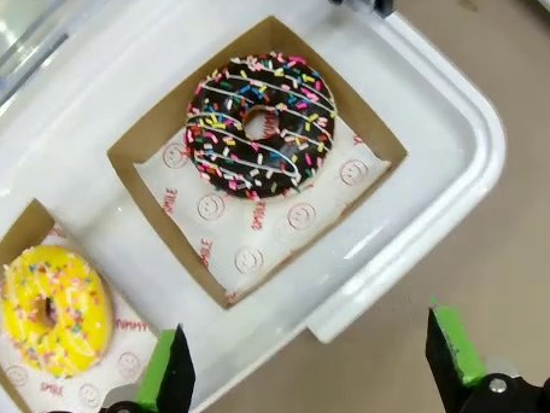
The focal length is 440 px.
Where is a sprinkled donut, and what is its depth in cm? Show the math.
Position in the image: (249, 168)
Edge pixels: (186, 125), (334, 125)
Size in the image = 334 - 186 = 148 px
Real size ≈ 9.0 cm
Depth = focal length · real size / size in the image = 440 · 9.0 / 148 = 26.8 cm
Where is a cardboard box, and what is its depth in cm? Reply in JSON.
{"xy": [163, 121], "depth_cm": 27.6}
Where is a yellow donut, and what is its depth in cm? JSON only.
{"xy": [60, 341], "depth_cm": 24.5}
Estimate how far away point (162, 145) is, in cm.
28.7
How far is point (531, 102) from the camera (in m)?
0.285
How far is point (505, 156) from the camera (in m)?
0.281
